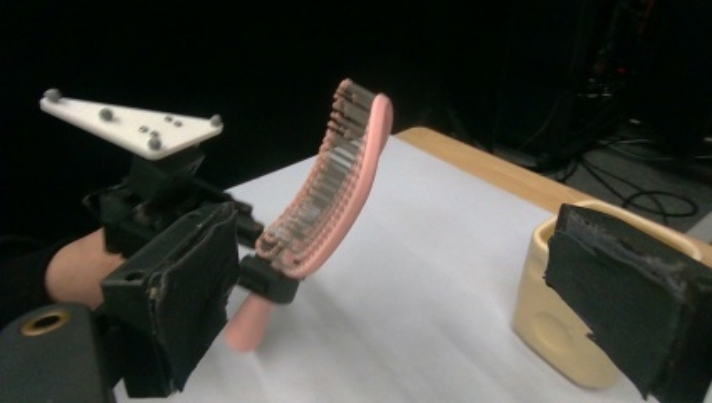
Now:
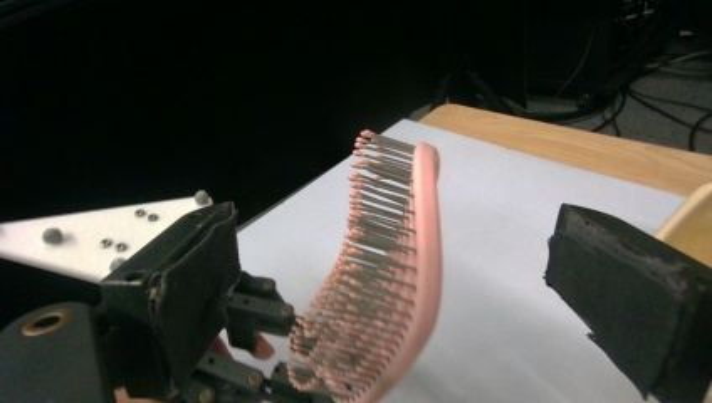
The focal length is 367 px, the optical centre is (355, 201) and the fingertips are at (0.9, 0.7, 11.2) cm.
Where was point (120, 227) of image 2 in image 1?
[153, 122]
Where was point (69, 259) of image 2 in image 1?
[116, 133]
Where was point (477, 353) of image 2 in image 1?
[398, 313]
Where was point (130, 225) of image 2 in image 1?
[160, 123]
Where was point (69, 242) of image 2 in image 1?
[117, 122]
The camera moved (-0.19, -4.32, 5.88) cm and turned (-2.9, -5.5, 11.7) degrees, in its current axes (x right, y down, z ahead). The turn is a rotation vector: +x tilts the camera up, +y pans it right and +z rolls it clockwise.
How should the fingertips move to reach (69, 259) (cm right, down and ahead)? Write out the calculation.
Same point in image 1: (116, 133)
Lens distortion: small
With the camera's turn undone = (116, 133) rotated by (2.9, 5.5, -11.7) degrees = (152, 162)
Disparity in y = 162 - 259 = -97 px
Pixels from centre = 162 - 201 = -39 px
Depth = (focal length * move down - pixels from centre * move ahead) / disparity = (367 * (-4.32) - (-39) * 5.88) / (-97) = (-1585.44 - (-229.32)) / (-97) = -1356.12 / (-97) = 14.0 cm
Right of the camera = (x - centre x) * depth / focal length = (69 - 355) * 14.0 / 367 = -10.9 cm
Down from the camera = (y - centre y) * depth / focal length = (259 - 201) * 14.0 / 367 = 2.2 cm
Offset = (right, down, depth) - fingertips = (-10.9, 2.2, 14.0) - (0.9, 0.7, 11.2) = (-11.8, 1.5, 2.8) cm
Would the fingertips close on that exact spot? no
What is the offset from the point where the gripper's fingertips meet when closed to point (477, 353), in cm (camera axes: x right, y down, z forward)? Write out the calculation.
Same point in image 1: (398, 313)
Lens distortion: small
With the camera's turn undone = (398, 313) rotated by (2.9, 5.5, -11.7) degrees = (453, 280)
Disparity in y = 280 - 353 = -73 px
Pixels from centre = 280 - 201 = 79 px
Depth = (focal length * move down - pixels from centre * move ahead) / disparity = (367 * (-4.32) - 79 * 5.88) / (-73) = (-1585.44 - 464.52) / (-73) = -2049.96 / (-73) = 28.1 cm
Right of the camera ~ 9.5 cm
Down from the camera ~ 11.8 cm
Offset = (right, down, depth) - fingertips = (9.5, 11.8, 28.1) - (0.9, 0.7, 11.2) = (8.6, 11.1, 16.9) cm
Would the fingertips close on that exact spot? no
